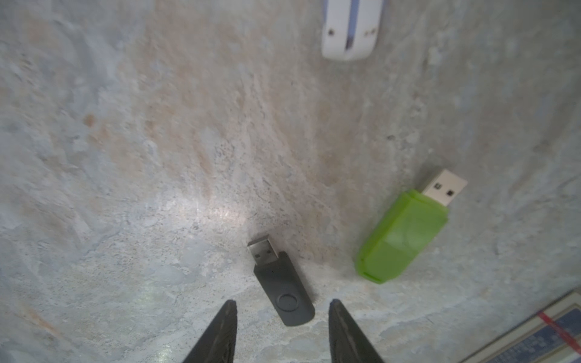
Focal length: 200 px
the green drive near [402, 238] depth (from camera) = 90 millimeters
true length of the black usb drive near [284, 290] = 54 millimeters
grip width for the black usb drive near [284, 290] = 19 millimeters
